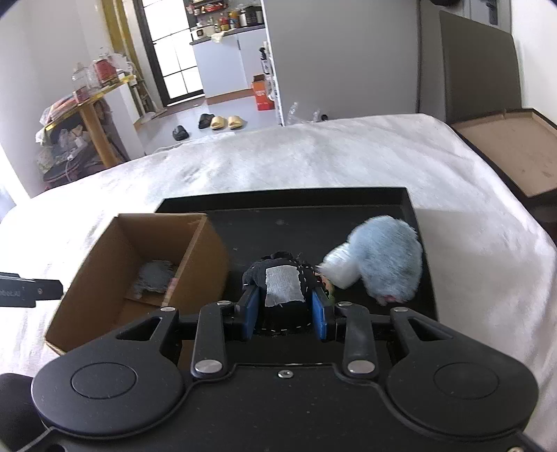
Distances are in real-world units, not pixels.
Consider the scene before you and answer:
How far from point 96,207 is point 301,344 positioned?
2.003 ft

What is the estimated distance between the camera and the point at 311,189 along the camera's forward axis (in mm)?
375

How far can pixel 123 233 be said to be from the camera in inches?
12.03

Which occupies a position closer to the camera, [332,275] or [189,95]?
[332,275]

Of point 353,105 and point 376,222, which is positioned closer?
point 376,222

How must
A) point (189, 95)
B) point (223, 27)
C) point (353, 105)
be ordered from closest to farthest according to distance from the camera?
1. point (353, 105)
2. point (223, 27)
3. point (189, 95)

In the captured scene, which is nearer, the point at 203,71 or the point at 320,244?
the point at 320,244

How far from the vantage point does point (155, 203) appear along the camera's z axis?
500mm

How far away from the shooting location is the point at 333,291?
0.922 ft

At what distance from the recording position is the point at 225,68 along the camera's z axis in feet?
7.275

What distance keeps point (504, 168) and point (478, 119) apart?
23.6 centimetres

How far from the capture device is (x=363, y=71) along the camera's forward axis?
129.4cm

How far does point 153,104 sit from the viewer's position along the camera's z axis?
104.75 inches

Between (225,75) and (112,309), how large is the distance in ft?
8.639

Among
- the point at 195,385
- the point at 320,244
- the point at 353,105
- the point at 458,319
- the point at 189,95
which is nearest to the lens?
the point at 195,385

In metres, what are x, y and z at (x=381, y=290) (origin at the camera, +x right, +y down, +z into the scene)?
(0.094, 0.062, 0.240)

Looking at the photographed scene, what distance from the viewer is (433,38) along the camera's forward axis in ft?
3.232

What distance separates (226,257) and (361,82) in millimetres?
1491

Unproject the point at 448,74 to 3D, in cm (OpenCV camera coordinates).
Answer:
(46.5, -44.1, 53.7)

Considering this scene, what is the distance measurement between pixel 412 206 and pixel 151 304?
36.5 cm

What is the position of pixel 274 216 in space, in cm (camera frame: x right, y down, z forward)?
(-1.8, -1.8, 39.3)

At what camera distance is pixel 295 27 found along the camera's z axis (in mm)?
1113

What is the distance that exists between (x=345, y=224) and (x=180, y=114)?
2713 mm
